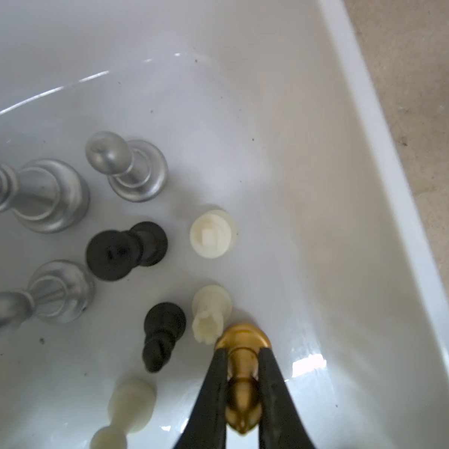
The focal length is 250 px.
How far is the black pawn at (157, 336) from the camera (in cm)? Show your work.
Real span ≈ 2.6 cm
Edges: (144, 361), (175, 305)
Span in pixels = sqrt((175 - 144)^2 + (361 - 305)^2) = 64 px
Distance from the camera = focal length * real span / span in pixels = 250 * 2.6 / 64 = 10.2 cm
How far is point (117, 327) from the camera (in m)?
0.114
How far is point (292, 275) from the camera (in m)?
0.118
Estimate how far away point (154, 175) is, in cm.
10.8
